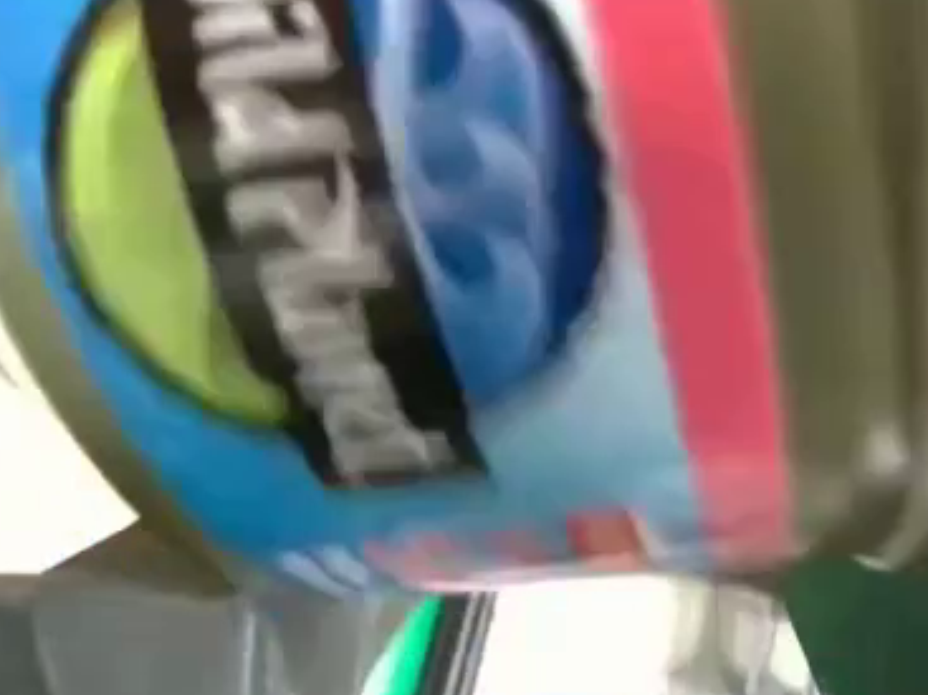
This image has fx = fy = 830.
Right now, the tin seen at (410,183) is 0.06 m from the gripper tips.
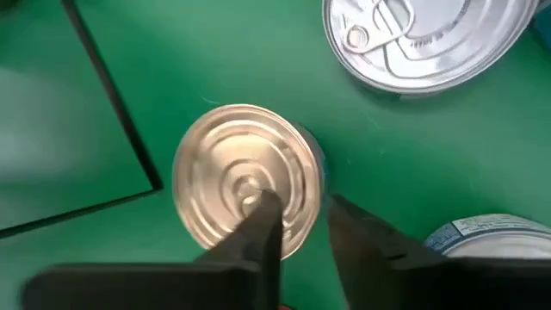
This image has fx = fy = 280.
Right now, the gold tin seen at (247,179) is 0.03 m from the gripper tips.
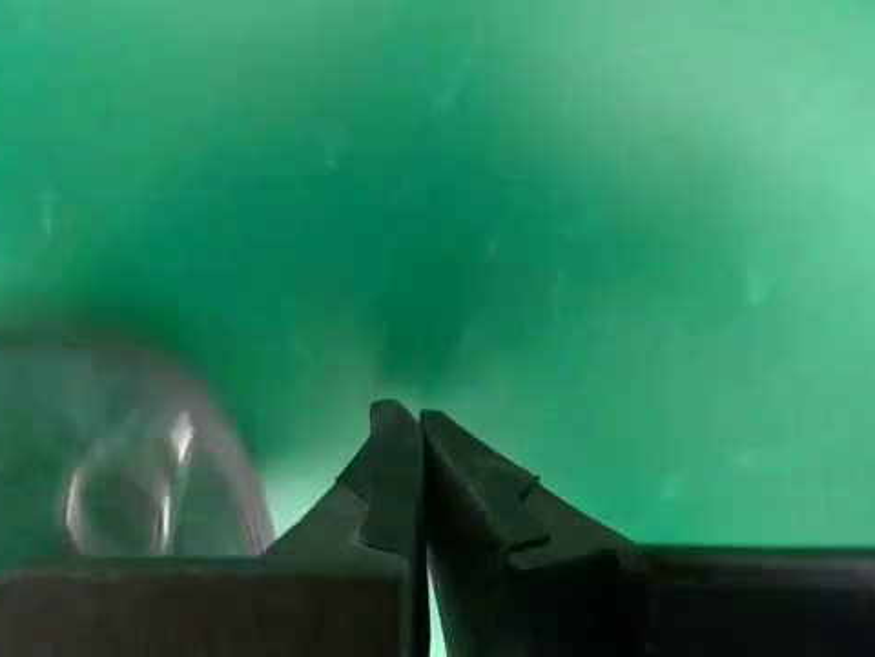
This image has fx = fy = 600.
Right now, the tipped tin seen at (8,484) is 0.08 m from the gripper tips.
